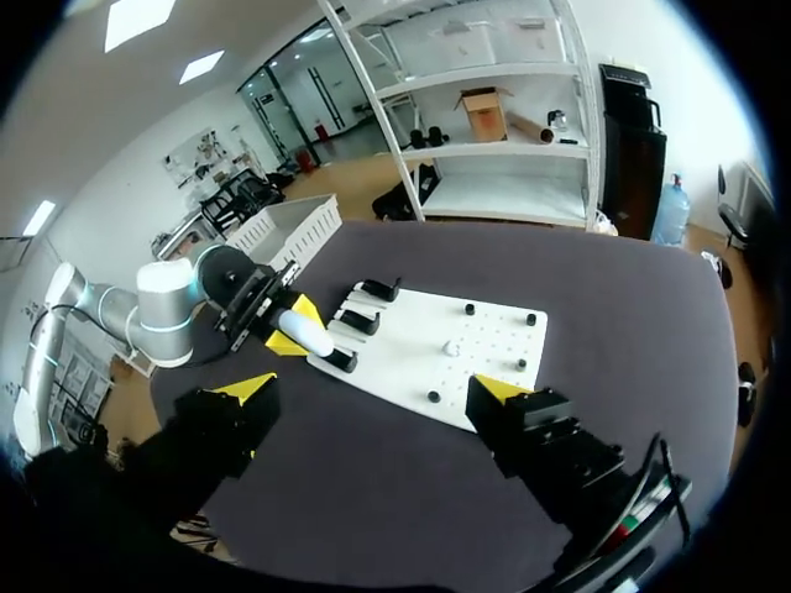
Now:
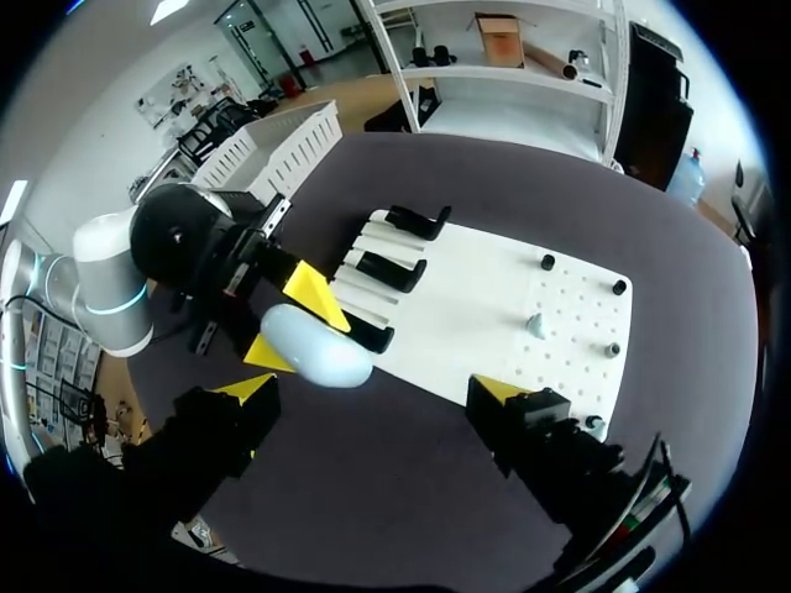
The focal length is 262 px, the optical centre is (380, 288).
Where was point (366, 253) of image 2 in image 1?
[346, 311]
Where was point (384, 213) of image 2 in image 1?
[361, 284]
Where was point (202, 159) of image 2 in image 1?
[223, 227]
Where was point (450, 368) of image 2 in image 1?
[395, 382]
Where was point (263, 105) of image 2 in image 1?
[281, 179]
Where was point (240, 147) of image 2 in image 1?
[261, 226]
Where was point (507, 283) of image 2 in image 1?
[439, 326]
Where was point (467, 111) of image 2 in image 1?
[463, 187]
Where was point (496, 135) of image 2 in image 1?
[488, 207]
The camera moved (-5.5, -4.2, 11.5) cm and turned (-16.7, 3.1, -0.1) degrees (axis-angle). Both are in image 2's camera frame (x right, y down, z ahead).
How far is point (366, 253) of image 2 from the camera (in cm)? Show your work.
In image 1: (346, 311)
Lens distortion: small
With the camera's turn undone = (346, 311) rotated by (16.7, -3.1, 0.1) degrees = (331, 234)
Disparity in x = 331 − 366 = -35 px
Pixels from centre = 331 − 380 = -49 px
Depth = (focal length × move right − pixels from centre × move ahead) ÷ disparity = (262 × (-5.5) − (-49) × 11.5) ÷ (-35) = (-1441 − (-563.5)) ÷ (-35) = -877.5 ÷ (-35) = 25.1 cm
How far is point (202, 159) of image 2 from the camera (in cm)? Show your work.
In image 1: (223, 227)
Lens distortion: too large to triangulate
Estimated depth ≈ 213.0 cm
